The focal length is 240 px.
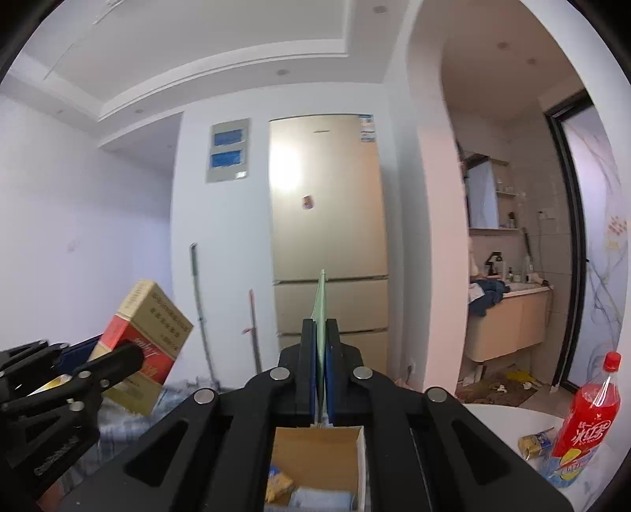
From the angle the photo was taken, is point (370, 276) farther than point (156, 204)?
No

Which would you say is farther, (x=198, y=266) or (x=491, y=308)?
(x=198, y=266)

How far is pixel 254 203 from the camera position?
1.61 m

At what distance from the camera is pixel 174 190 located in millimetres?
1637

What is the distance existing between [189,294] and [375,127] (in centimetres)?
188.1

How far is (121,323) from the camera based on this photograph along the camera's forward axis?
0.11m

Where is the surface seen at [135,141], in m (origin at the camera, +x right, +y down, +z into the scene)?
(-2.033, -1.385, 1.938)

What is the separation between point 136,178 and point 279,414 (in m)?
3.60

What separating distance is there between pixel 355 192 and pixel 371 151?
0.23 meters

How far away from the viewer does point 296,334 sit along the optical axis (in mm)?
1103

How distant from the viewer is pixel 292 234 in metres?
1.09

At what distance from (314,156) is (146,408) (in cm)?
113.6

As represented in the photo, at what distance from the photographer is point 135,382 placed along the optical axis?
0.11 metres

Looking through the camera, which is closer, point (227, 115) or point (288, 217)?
point (288, 217)

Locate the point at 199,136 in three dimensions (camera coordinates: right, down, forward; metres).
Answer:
(-0.931, -1.033, 1.614)

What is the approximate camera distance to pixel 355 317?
1.08m

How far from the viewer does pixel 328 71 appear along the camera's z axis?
4.676 ft

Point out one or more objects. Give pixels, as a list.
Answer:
- thin green sponge cloth [320,307]
- crumpled packet [534,443]
- red soda bottle [587,413]
